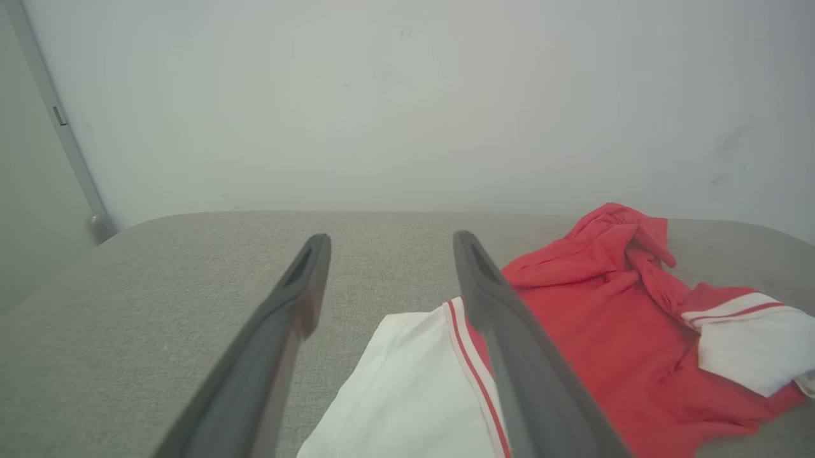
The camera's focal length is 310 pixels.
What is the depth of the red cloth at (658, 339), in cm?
29.9
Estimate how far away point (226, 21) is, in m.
0.516
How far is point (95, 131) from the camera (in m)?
0.593
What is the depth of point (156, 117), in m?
0.586
